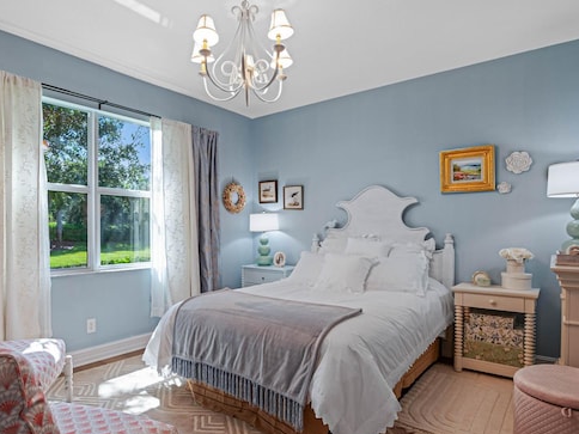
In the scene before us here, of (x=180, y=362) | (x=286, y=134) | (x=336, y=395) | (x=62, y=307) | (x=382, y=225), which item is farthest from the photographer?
(x=286, y=134)

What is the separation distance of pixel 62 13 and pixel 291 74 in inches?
78.4

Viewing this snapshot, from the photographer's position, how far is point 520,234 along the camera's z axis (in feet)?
11.0

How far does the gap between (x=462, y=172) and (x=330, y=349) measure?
7.89 ft

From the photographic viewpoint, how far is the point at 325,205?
4450 millimetres

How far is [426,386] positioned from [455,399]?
0.23m

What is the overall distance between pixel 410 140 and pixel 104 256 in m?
3.22

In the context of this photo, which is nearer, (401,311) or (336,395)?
(336,395)

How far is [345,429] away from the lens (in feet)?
6.03

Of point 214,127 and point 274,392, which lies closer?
point 274,392

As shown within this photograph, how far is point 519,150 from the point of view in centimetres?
336

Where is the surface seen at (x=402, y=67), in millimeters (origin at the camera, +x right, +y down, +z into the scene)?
(1056, -1413, 3595)

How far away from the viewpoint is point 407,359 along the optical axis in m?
2.40

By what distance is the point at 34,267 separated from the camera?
2.74 metres

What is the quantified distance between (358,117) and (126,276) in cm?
296

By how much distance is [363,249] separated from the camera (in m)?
3.76

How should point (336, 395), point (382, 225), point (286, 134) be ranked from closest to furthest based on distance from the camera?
1. point (336, 395)
2. point (382, 225)
3. point (286, 134)

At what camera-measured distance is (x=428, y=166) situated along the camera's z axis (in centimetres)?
380

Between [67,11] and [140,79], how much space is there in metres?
1.16

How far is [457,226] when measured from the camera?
3644 mm

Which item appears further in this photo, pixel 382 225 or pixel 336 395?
pixel 382 225

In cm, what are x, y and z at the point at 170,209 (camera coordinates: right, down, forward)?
(-124, -8, 381)

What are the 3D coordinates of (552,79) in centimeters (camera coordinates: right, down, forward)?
(214, -113, 321)
